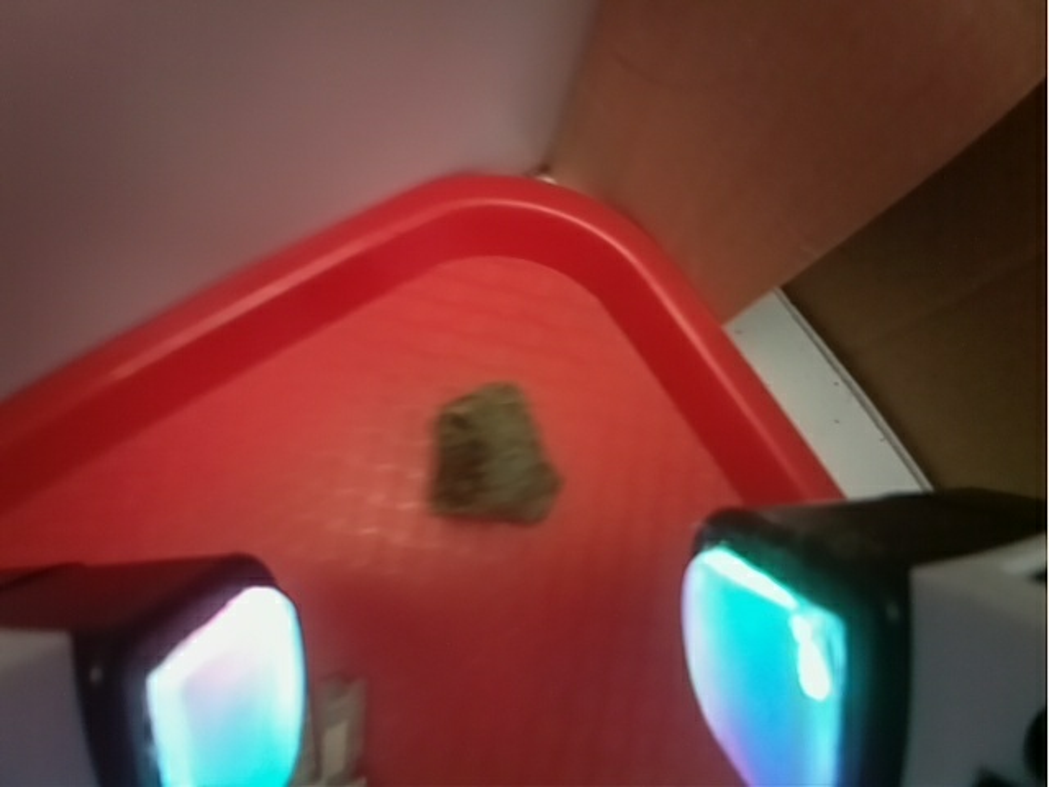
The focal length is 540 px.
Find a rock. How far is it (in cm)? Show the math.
Pixel: (489, 458)
Edges: (433, 448), (546, 455)
Apparent size = sqrt((546 - 433)^2 + (455 - 448)^2) = 113 px
True size: about 2.5 cm
Distance from the camera = focal length * true size / apparent size = 540 * 2.5 / 113 = 11.9 cm
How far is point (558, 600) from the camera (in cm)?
13.9
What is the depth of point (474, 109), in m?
0.140
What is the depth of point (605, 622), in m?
0.139
